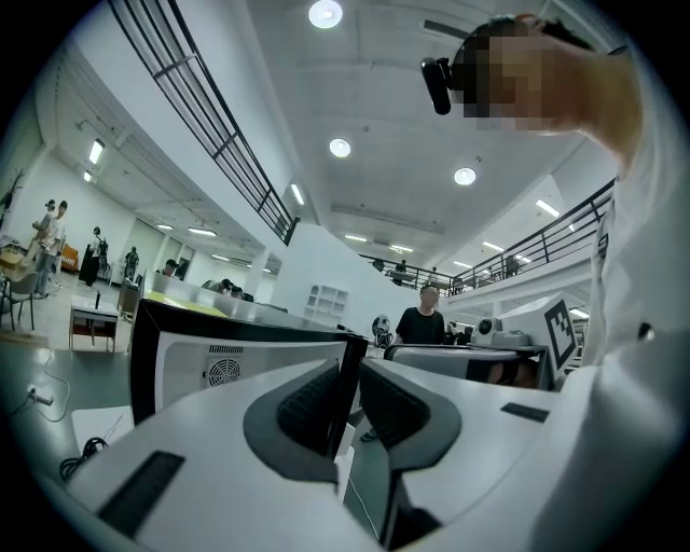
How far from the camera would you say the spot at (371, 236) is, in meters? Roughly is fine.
It's 6.39 meters away.

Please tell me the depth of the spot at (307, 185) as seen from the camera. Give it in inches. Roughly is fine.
About 164 inches from the camera.

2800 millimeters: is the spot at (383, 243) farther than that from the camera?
yes

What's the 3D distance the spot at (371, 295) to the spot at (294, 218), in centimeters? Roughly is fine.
Best guess: 313 centimeters.

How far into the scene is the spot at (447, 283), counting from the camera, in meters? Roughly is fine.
Looks like 5.43 meters.

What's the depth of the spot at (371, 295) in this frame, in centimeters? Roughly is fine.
Estimated at 382 centimeters.

